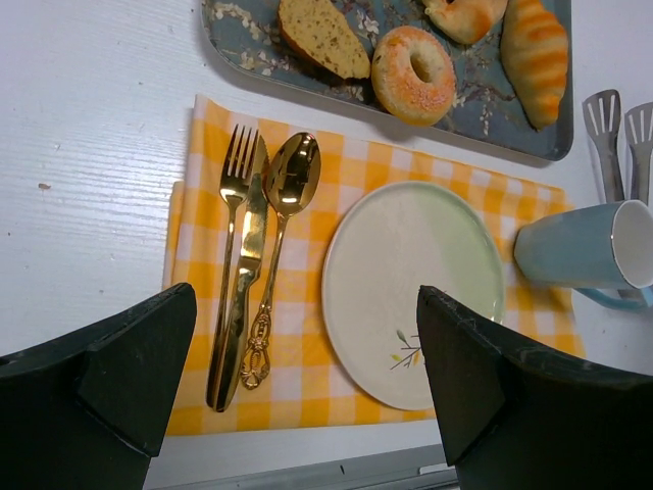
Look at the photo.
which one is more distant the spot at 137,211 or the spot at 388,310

It would be the spot at 388,310.

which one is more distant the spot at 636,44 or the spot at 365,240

It would be the spot at 636,44.

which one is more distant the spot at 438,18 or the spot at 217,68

It would be the spot at 438,18.

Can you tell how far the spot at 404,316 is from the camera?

368 millimetres or so.

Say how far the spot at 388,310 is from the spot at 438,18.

My estimate is 301 millimetres.

